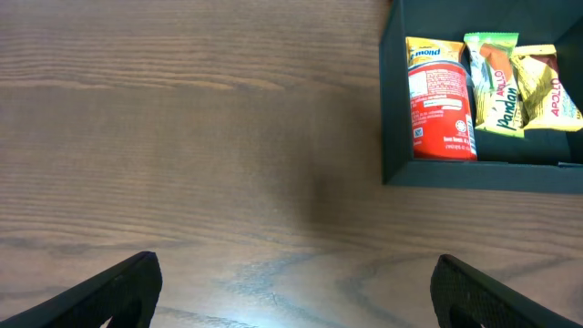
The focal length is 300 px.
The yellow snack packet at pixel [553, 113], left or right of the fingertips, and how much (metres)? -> 0.254 metres to the right, more or less.
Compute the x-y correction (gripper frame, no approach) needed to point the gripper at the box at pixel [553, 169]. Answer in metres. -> Go 0.203 metres to the right and 0.031 metres down.
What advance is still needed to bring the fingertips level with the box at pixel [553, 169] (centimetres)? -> Roughly 13.3 centimetres ahead of the tips.
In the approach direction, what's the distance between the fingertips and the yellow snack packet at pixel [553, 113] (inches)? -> Something like 8.2 inches.
